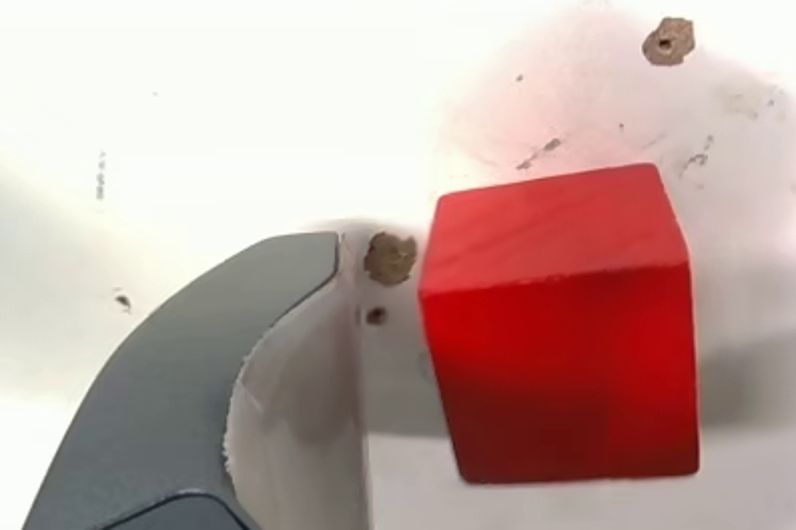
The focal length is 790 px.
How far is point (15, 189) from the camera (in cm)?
17.3
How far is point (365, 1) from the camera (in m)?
0.138
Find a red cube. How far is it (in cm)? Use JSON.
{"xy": [562, 324], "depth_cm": 11.4}
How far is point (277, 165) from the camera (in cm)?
15.7
